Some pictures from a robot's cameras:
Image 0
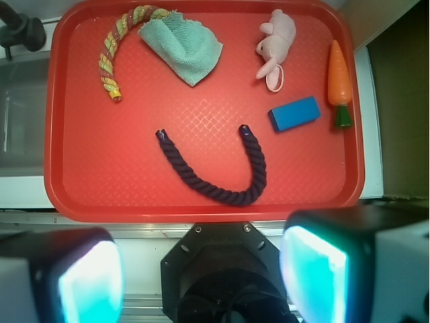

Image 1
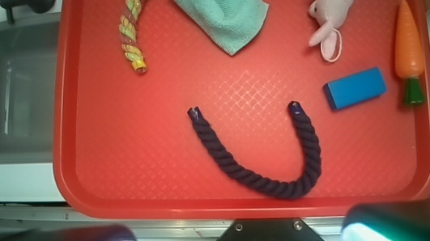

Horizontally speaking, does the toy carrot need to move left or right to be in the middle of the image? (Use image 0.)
left
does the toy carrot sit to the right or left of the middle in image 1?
right
